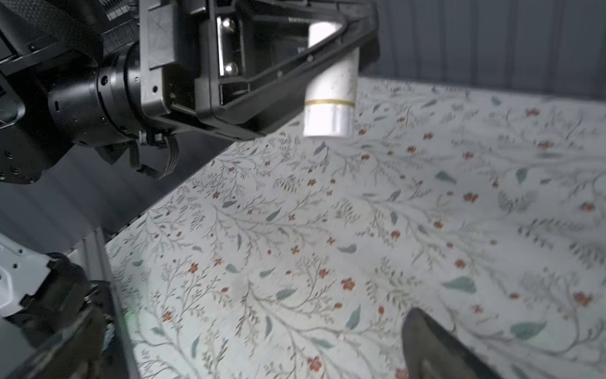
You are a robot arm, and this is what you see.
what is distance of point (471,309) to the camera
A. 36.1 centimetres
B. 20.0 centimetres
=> A.
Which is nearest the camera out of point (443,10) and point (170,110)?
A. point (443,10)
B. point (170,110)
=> B.
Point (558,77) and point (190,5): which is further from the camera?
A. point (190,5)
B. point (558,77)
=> B.
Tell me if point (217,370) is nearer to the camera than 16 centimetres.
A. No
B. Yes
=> A.
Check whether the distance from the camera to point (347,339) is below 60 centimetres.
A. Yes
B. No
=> A.
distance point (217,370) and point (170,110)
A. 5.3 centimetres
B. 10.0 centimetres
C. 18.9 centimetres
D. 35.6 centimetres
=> D.
